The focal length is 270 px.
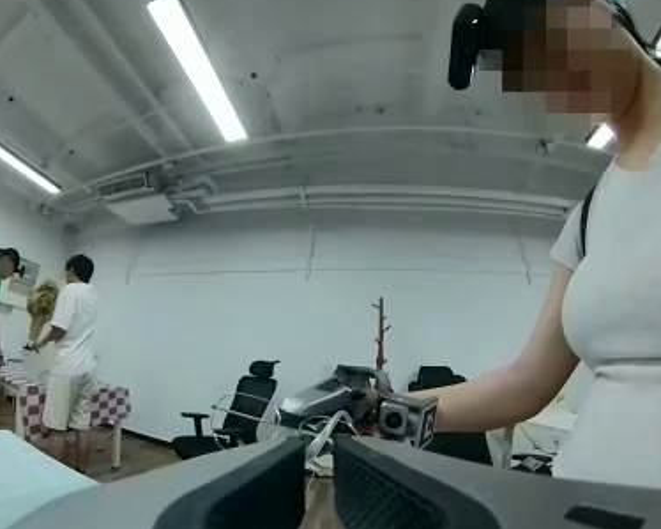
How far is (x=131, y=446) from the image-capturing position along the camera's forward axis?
205.8 centimetres

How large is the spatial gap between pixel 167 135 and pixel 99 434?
12.062 ft

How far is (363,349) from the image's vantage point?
8.870 ft

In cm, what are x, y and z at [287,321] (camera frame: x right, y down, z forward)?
(-47.8, 62.1, 287.2)

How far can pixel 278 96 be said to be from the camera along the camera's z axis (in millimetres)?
2586

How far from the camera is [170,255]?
331.3 cm

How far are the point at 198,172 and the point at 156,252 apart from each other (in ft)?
4.201

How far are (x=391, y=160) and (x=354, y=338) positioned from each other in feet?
7.168

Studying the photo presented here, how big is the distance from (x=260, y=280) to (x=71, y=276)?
1.933 metres

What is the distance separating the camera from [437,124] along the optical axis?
2.906 meters

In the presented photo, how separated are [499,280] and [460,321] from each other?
719 mm

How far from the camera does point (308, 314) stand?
2.892 metres

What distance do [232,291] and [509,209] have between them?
330.0 centimetres

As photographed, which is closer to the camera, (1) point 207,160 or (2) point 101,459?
(2) point 101,459

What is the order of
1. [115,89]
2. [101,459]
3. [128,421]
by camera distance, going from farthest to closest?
[128,421], [115,89], [101,459]

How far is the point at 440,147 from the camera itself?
290.1 centimetres

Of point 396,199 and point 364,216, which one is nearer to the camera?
point 396,199

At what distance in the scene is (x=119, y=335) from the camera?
9.524 ft

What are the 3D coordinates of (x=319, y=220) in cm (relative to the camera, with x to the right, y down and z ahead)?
(-14.0, -55.4, 334.4)

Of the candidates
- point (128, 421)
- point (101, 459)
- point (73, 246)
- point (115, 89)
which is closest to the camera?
point (101, 459)

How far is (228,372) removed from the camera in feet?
8.761

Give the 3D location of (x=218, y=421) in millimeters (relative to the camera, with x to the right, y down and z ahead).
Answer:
(-1211, 1674, 2408)

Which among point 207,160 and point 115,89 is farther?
point 207,160
